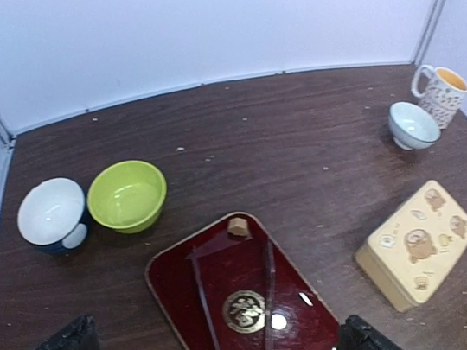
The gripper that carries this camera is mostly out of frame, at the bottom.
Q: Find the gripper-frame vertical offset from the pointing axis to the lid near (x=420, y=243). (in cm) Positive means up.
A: -12.0
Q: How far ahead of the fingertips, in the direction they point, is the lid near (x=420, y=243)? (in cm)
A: 20.4
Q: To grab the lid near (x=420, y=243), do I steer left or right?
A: right
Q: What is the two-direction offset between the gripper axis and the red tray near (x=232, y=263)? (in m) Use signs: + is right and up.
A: [0.018, -0.163]
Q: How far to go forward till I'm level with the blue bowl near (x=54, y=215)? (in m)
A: 0.289
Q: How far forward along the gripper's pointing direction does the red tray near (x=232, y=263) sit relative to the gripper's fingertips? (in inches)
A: 9.4
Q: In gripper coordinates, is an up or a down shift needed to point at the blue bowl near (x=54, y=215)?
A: down
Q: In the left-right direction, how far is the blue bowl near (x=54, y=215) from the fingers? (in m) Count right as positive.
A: -0.259
